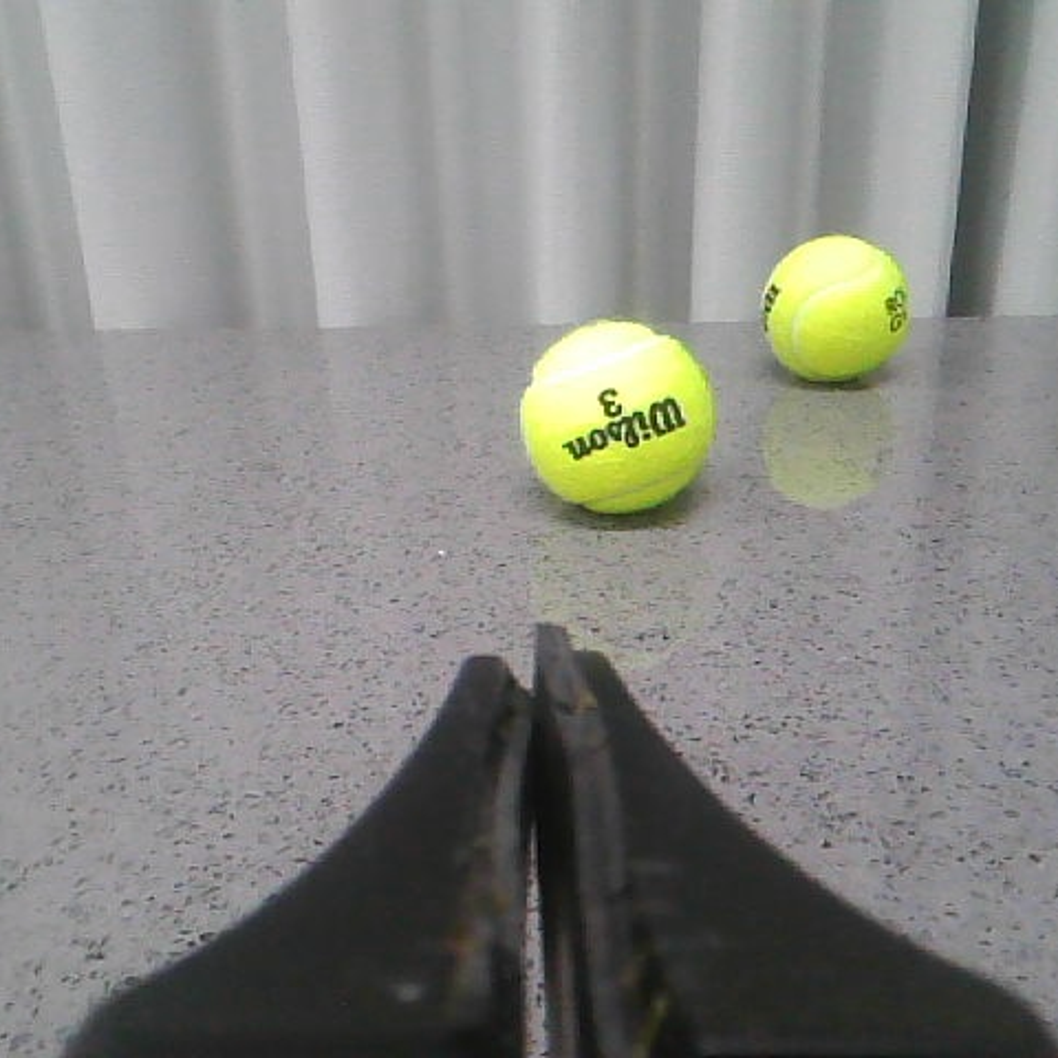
Question: More than 4 centimeters wide: is that true of the ball?
[a] No
[b] Yes
Answer: [b] Yes

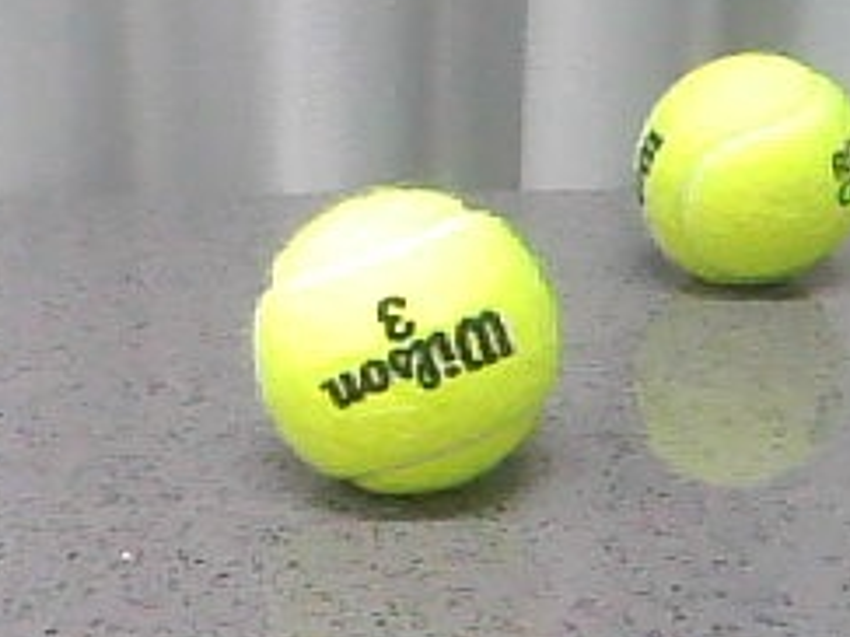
Question: More than 10 centimeters wide: is that true of the Wilson ball?
[a] No
[b] Yes
Answer: [a] No

